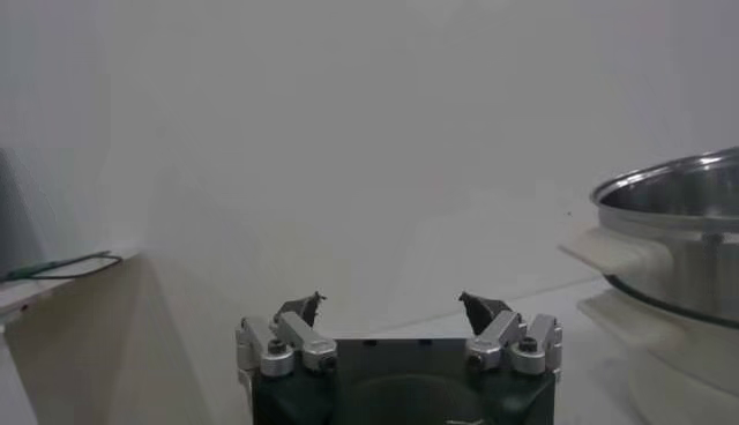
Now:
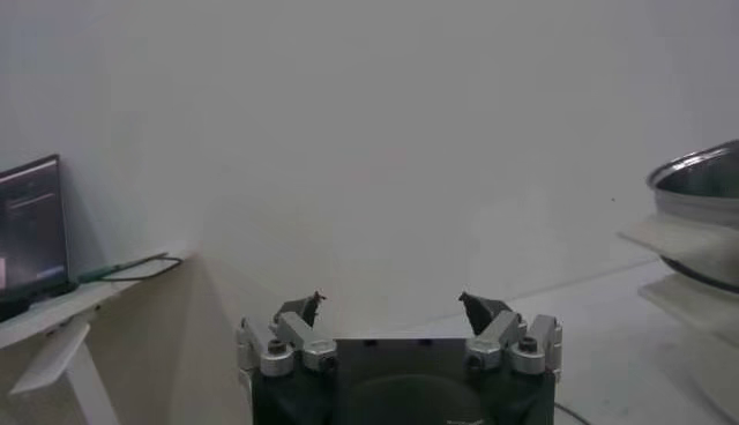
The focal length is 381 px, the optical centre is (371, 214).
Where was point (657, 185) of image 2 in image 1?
[601, 200]
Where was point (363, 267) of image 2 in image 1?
[318, 273]
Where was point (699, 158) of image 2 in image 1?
[641, 176]
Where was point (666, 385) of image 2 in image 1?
[606, 400]
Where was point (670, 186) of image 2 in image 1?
[613, 202]
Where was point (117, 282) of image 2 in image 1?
[44, 280]
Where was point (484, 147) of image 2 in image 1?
[445, 156]
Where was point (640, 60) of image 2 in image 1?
[598, 80]
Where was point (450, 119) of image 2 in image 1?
[413, 127]
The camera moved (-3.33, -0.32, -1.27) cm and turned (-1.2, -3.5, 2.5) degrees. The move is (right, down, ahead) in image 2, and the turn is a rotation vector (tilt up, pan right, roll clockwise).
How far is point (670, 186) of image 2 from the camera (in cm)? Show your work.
In image 1: (613, 202)
Lens distortion: small
With the camera's turn undone = (613, 202) rotated by (1.2, 3.5, -2.5) degrees = (646, 182)
Shift in x = 646 − 670 = -24 px
Pixels from centre = 646 − 371 = 275 px
Depth = (focal length × move right − pixels from centre × move ahead) ÷ shift = (381 × (-3.33) − 275 × (-1.27)) ÷ (-24) = (-1268.73 − (-349.25)) ÷ (-24) = -919.48 ÷ (-24) = 38.3 cm
